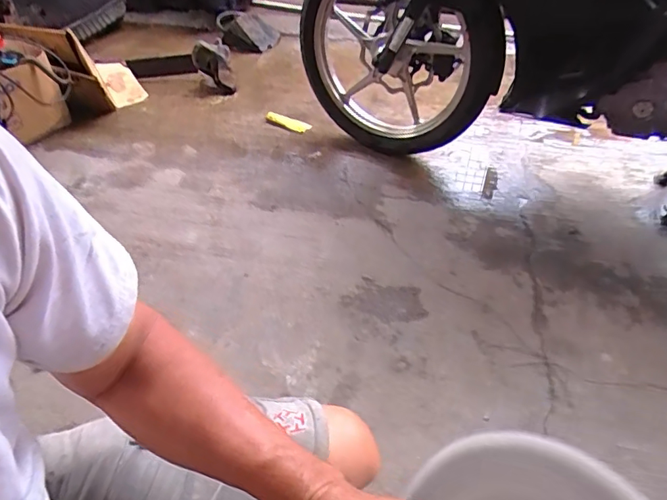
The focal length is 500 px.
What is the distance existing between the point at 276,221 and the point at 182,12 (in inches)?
50.43

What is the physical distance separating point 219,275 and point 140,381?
0.723 m

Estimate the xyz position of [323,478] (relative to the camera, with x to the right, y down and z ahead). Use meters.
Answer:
(-0.008, 0.181, 0.399)

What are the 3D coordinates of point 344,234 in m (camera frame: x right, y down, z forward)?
(0.027, -0.038, 1.231)

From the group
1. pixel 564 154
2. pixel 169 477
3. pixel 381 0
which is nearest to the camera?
pixel 169 477

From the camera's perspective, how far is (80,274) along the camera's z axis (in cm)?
33.0

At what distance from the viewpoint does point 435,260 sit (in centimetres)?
115.3

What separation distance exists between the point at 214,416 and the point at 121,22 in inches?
83.53

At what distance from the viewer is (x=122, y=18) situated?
2.081 m

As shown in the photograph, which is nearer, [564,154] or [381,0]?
[381,0]

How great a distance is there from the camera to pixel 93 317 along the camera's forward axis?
1.154 ft

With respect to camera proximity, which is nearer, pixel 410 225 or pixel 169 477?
pixel 169 477

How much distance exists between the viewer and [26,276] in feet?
0.932

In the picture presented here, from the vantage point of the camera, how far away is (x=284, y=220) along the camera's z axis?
123.4 cm

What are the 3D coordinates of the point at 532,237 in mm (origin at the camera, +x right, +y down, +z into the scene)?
(492, -30, 1246)

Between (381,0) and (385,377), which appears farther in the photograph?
(381,0)

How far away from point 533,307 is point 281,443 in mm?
799

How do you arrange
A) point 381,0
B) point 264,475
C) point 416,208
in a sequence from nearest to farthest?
point 264,475, point 381,0, point 416,208

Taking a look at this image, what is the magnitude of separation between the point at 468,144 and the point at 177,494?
1.291 meters

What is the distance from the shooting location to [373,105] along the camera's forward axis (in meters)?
1.737

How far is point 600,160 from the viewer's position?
1467 millimetres

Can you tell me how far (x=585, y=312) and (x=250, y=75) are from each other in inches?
51.91

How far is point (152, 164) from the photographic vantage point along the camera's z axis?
1429 millimetres
